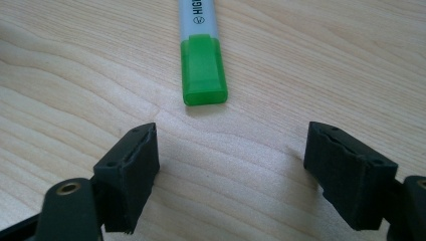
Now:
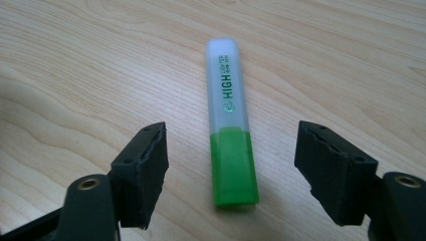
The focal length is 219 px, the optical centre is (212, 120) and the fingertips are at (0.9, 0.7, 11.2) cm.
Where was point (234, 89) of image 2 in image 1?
[204, 6]
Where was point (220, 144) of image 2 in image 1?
[189, 49]
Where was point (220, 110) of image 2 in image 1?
[190, 22]
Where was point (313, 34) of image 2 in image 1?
out of view
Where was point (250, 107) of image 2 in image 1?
[222, 30]
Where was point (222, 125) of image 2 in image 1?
[191, 33]
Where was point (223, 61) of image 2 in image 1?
out of view
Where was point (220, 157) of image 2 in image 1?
[189, 57]
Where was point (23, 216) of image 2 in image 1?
out of view
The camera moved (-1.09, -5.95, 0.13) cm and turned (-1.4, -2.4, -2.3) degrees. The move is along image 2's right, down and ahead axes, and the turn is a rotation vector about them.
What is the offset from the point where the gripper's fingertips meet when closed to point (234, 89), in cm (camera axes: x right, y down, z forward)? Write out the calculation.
In image 1: (204, 6)
Lens distortion: small
With the camera's turn undone = (204, 6) rotated by (1.4, 2.4, 2.3) degrees = (218, -1)
Shift in y = -1 - 89 = -90 px
Pixels from centre = -1 - 120 = -121 px
Depth = (focal length * move down - pixels from centre * move ahead) / shift = (219 * (-5.95) - (-121) * 0.13) / (-90) = (-1303.05 - (-15.73)) / (-90) = -1287.32 / (-90) = 14.3 cm
Right of the camera = (x - centre x) * depth / focal length = (234 - 212) * 14.3 / 219 = 1.4 cm
Down from the camera = (y - centre y) * depth / focal length = (89 - 120) * 14.3 / 219 = -2.0 cm
From the fingertips = (right, down, depth) - fingertips = (1.4, -2.0, 14.3) - (0.9, 0.7, 11.2) = (0.5, -2.7, 3.1) cm
Between the fingers? no
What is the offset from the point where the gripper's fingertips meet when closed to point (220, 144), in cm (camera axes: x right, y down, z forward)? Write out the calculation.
In image 1: (189, 49)
Lens distortion: small
With the camera's turn undone = (189, 49) rotated by (1.4, 2.4, 2.3) degrees = (201, 43)
Shift in y = 43 - 144 = -101 px
Pixels from centre = 43 - 120 = -77 px
Depth = (focal length * move down - pixels from centre * move ahead) / shift = (219 * (-5.95) - (-77) * 0.13) / (-101) = (-1303.05 - (-10.01)) / (-101) = -1293.04 / (-101) = 12.8 cm
Right of the camera = (x - centre x) * depth / focal length = (220 - 212) * 12.8 / 219 = 0.5 cm
Down from the camera = (y - centre y) * depth / focal length = (144 - 120) * 12.8 / 219 = 1.4 cm
From the fingertips = (right, down, depth) - fingertips = (0.5, 1.4, 12.8) - (0.9, 0.7, 11.2) = (-0.4, 0.7, 1.6) cm
Between the fingers? maybe
